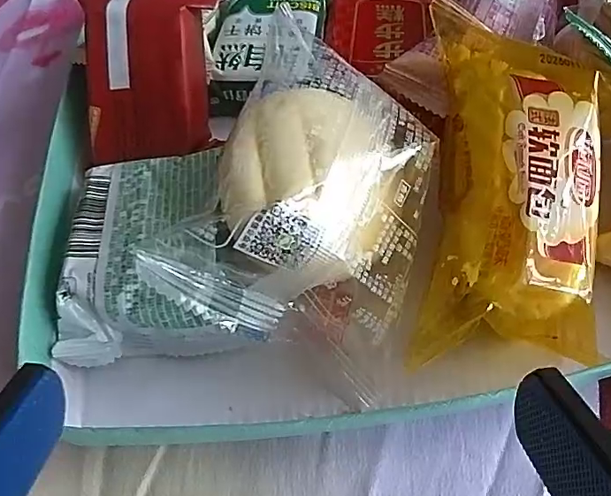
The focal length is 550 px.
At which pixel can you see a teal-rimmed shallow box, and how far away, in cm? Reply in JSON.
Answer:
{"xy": [320, 423], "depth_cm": 14.6}

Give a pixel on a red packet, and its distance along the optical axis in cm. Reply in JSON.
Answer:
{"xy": [148, 73], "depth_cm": 18.2}

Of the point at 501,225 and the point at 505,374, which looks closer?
the point at 501,225

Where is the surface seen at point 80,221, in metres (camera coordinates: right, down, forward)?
(-0.074, -0.008, 0.168)

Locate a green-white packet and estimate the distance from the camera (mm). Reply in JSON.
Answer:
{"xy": [143, 268], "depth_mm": 145}

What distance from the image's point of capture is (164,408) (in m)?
0.165

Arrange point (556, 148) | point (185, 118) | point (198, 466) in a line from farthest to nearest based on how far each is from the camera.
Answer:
point (185, 118) → point (198, 466) → point (556, 148)

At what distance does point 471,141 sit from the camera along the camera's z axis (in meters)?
0.144

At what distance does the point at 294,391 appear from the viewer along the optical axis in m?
0.164

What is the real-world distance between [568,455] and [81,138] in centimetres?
19.9

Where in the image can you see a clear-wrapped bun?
(311, 162)

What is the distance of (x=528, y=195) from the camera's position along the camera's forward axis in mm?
128

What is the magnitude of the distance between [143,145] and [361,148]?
8.7cm

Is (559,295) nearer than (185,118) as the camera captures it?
Yes

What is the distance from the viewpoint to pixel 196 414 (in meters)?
0.164

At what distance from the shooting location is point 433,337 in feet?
0.482

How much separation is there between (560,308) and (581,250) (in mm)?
17

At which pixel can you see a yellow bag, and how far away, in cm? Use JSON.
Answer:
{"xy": [523, 188], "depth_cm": 12.9}

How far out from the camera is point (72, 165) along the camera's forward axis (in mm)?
195

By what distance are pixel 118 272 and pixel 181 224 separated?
25mm

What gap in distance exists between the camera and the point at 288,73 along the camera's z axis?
15.6cm

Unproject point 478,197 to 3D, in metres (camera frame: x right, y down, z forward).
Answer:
(0.046, -0.013, 0.138)
